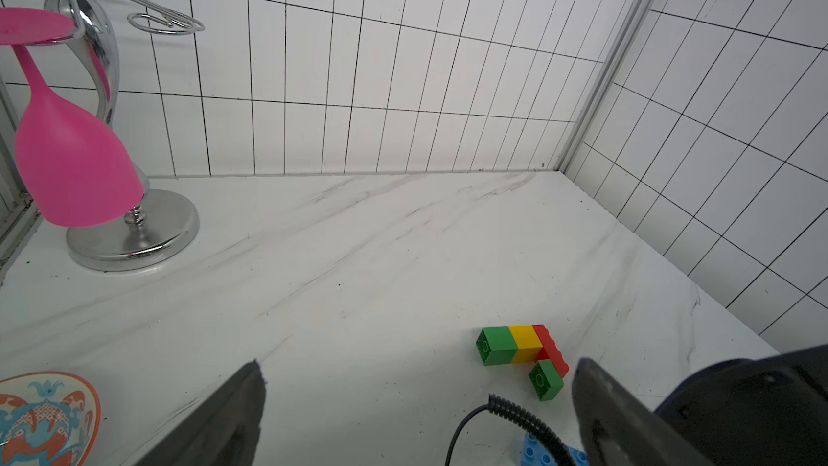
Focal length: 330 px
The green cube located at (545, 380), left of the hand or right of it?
right

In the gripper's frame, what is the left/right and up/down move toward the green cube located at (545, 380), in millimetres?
170 mm right; 288 mm down

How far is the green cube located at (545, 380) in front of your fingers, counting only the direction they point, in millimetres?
197 mm

